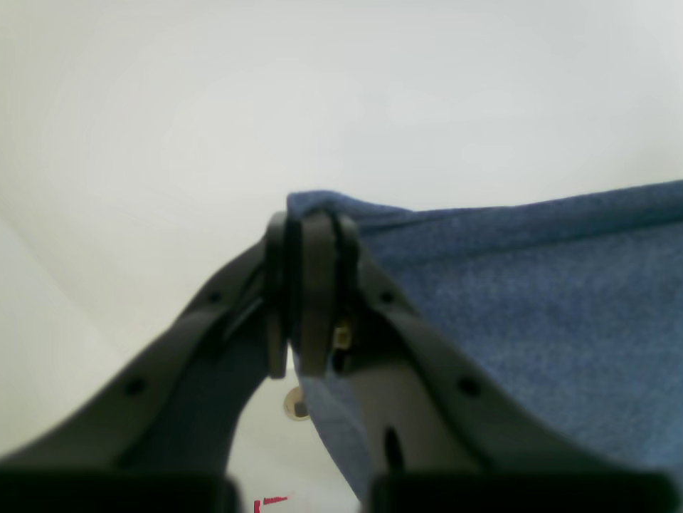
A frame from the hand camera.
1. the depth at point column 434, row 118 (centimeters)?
Roughly 54.3 cm from the viewpoint.
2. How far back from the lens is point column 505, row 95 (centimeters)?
53.4 cm from the camera.
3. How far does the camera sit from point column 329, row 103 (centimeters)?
Looks like 52.2 cm.
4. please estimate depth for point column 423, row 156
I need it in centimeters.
57.1 cm from the camera.
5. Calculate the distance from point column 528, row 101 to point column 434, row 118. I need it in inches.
My estimate is 4.8 in.
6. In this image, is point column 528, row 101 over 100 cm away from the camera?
No.
